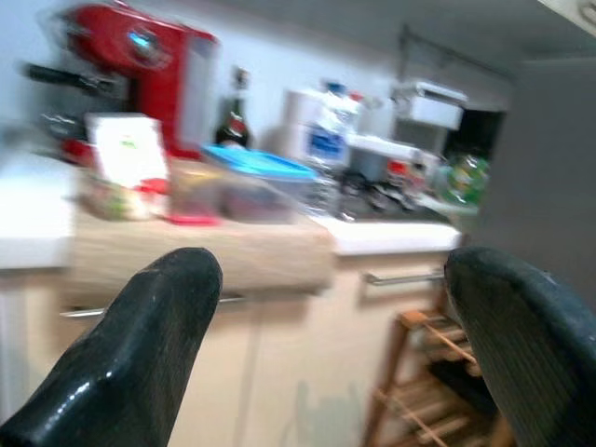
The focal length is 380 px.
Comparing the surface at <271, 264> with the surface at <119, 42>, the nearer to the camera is the surface at <271, 264>.
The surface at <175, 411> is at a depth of 7.8 cm.
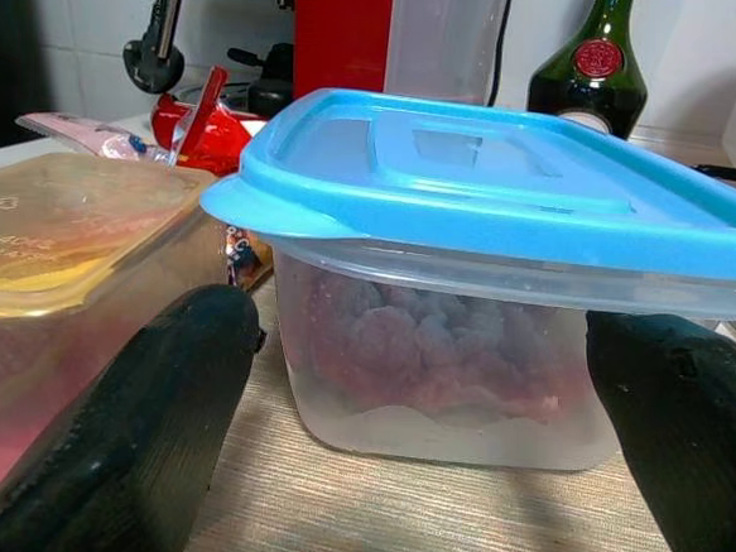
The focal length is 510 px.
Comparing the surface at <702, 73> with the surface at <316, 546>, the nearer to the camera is the surface at <316, 546>.
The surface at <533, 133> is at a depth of 21.6 cm.
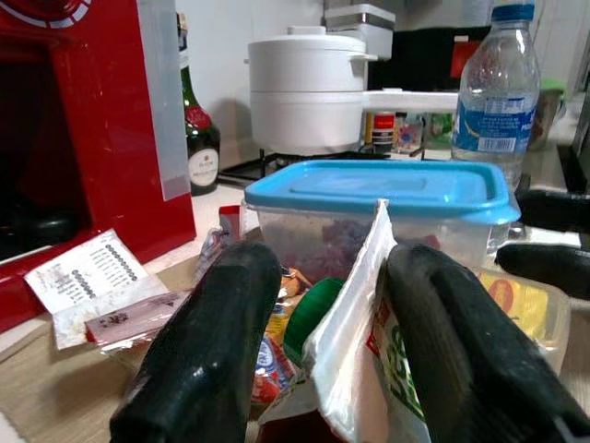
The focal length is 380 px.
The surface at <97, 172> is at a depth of 28.3 cm.
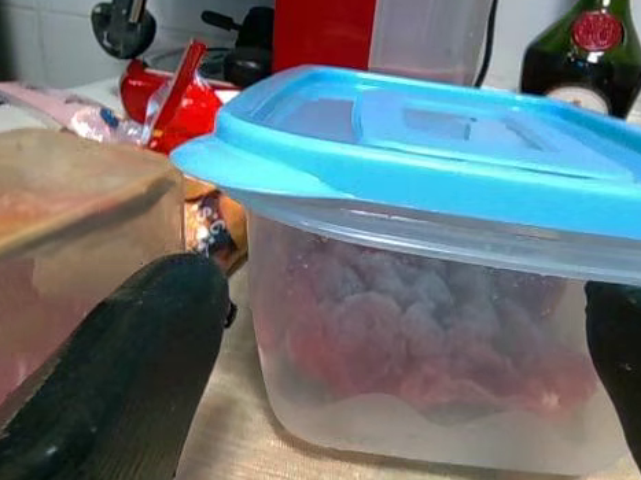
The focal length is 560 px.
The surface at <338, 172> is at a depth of 9.6 cm.
